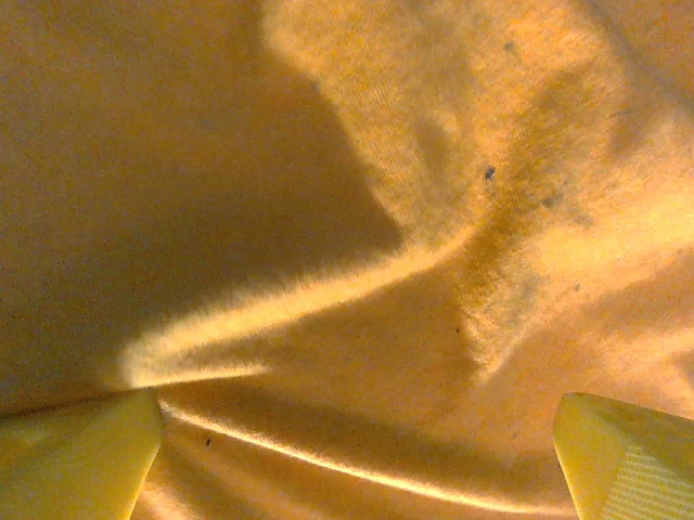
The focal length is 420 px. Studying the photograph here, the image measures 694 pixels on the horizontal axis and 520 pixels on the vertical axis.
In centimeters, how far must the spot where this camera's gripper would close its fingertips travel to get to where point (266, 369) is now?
2.2

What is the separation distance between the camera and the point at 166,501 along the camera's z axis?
0.320 ft

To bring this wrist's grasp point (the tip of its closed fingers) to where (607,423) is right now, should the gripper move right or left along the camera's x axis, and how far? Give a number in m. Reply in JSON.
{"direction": "right", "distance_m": 0.045}

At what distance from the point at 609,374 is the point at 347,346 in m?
0.10

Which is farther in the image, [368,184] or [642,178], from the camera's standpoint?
[642,178]

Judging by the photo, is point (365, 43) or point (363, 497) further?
point (363, 497)

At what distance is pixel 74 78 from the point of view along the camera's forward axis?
0.07 metres

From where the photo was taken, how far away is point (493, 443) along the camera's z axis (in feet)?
0.42

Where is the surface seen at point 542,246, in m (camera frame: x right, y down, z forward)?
(0.051, -0.003, 0.110)

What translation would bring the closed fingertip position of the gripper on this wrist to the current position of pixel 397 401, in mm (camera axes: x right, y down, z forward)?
(12, 3, 18)

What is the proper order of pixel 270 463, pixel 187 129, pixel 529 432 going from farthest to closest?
pixel 529 432 → pixel 270 463 → pixel 187 129

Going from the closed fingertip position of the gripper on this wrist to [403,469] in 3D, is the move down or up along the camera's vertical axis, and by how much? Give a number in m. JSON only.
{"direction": "down", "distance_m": 0.024}

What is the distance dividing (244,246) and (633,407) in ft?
0.27

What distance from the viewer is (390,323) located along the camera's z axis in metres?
0.10

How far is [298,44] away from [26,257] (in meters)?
0.07

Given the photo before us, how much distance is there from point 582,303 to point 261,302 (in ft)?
0.32

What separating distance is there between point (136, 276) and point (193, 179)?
22 millimetres

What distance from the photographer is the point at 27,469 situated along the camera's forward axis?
0.06 m

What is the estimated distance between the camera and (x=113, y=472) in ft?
0.26

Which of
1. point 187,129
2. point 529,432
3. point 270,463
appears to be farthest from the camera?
point 529,432

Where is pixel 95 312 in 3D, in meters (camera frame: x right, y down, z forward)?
(-0.049, 0.010, 0.081)

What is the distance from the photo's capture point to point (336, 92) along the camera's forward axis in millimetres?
88

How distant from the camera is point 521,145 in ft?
0.34

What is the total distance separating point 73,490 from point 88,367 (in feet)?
0.07

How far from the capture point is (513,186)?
0.10 metres

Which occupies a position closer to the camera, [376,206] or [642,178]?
[376,206]

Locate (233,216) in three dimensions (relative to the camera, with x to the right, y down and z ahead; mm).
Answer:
(-23, -9, 87)
